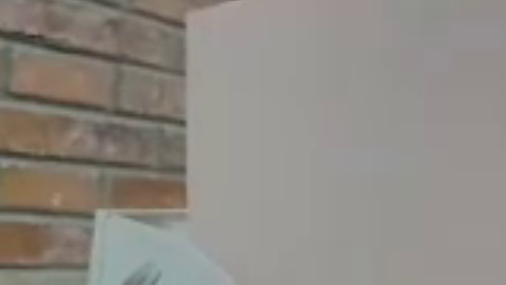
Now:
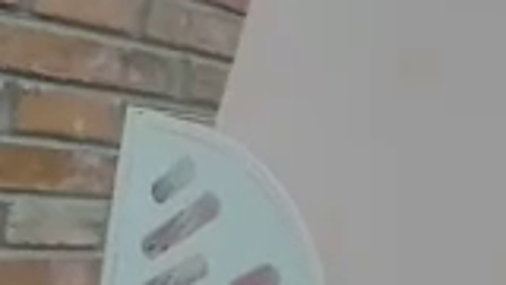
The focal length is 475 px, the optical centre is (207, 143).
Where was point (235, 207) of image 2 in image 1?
out of view
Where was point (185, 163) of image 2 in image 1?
[151, 264]
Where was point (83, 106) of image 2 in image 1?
[61, 180]
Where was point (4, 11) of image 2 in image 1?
out of view
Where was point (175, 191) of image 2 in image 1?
out of view
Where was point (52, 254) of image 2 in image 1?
out of view
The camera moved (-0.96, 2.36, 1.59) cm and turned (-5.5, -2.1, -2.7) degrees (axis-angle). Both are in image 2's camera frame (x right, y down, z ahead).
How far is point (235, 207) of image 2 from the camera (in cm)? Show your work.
Same point in image 1: out of view, so can't triangulate
Estimated depth ≈ 17.2 cm
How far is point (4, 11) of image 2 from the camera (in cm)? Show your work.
Same point in image 1: out of view, so can't triangulate
Estimated depth ≈ 41.5 cm
